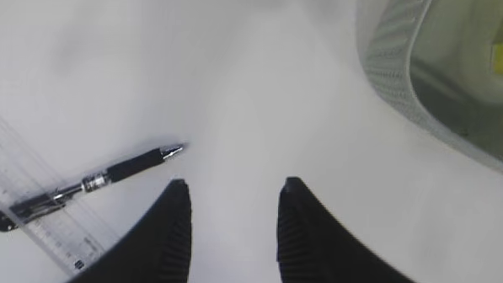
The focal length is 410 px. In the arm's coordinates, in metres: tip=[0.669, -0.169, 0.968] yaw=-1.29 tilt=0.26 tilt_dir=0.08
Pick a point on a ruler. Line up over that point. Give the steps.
Ruler: at (25, 200)
Going straight down, the gripper lands at: (214, 97)
Gap right in the picture ≈ -0.128 m
Gap up in the picture ≈ -0.068 m
Picture right, in the arm's axes = (cos(yaw), sin(yaw)) = (cos(-1.29), sin(-1.29)) = (0.277, -0.961)
Picture up, in the arm's axes = (-sin(yaw), cos(yaw)) = (0.961, 0.277)
Move = gap right · picture right + gap up · picture up = -0.128 · (0.277, -0.961) + (-0.068) · (0.961, 0.277) = (-0.101, 0.104) m
New position = tip + move = (0.669, -0.169) + (-0.101, 0.104) = (0.568, -0.065) m
Distance to move = √((-0.101)² + 0.104²) = 0.145 m
Lined up already (within 0.02 m)? 0.145 ≥ 0.02, so no
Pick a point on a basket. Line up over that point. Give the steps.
Basket: at (404, 44)
Going straight down, the gripper lands at: (214, 97)
Gap right in the picture ≈ 0.097 m
Gap up in the picture ≈ 0.040 m
Picture right, in the arm's axes = (cos(yaw), sin(yaw)) = (cos(-1.29), sin(-1.29)) = (0.277, -0.961)
Picture up, in the arm's axes = (-sin(yaw), cos(yaw)) = (0.961, 0.277)
Move = gap right · picture right + gap up · picture up = 0.097 · (0.277, -0.961) + 0.040 · (0.961, 0.277) = (0.065, -0.082) m
New position = tip + move = (0.669, -0.169) + (0.065, -0.082) = (0.734, -0.251) m
Distance to move = √(0.065² + (-0.082)²) = 0.105 m
Lined up already (within 0.02 m)? 0.105 ≥ 0.02, so no
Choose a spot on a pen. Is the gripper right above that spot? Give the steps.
Pen: at (125, 168)
Going straight down, the gripper lands at: (214, 97)
Gap right in the picture ≈ -0.061 m
Gap up in the picture ≈ -0.047 m
Picture right, in the arm's axes = (cos(yaw), sin(yaw)) = (cos(-1.29), sin(-1.29)) = (0.277, -0.961)
Picture up, in the arm's axes = (-sin(yaw), cos(yaw)) = (0.961, 0.277)
Move = gap right · picture right + gap up · picture up = -0.061 · (0.277, -0.961) + (-0.047) · (0.961, 0.277) = (-0.062, 0.046) m
New position = tip + move = (0.669, -0.169) + (-0.062, 0.046) = (0.607, -0.123) m
Distance to move = √((-0.062)² + 0.046²) = 0.077 m
Lined up (within 0.02 m)? 0.077 ≥ 0.02, so no
